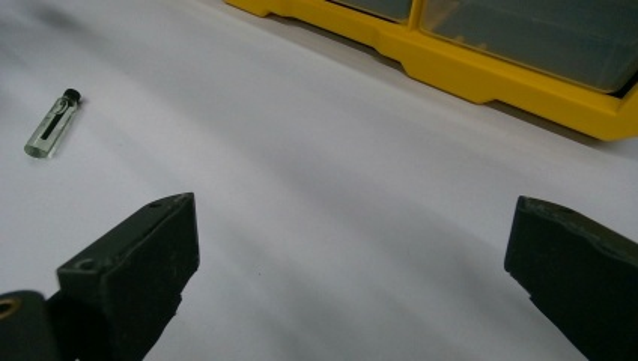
- How much more distant than point 250,286 is the vial at 53,124? Roughly is fine. Reply in plain English.
- The difference in camera distance, the vial at 53,124 minus point 250,286, is 53 millimetres.
- Report the point-to-point distance between the vial at 53,124 and point 614,229. Roughly is fine. Reply in plain English.
- The Euclidean distance from the vial at 53,124 to point 614,229 measures 291 millimetres.
- Estimate how far point 453,244 lies from point 250,286 in the physical scene. Roughly is fine. Reply in plain English.
- A string stretched from point 250,286 to point 453,244 would measure 88 millimetres.
- Give the depth of point 480,69 relative to the camera. Roughly is fine. Reply in plain English.
- From the lens, point 480,69 is about 187 millimetres away.
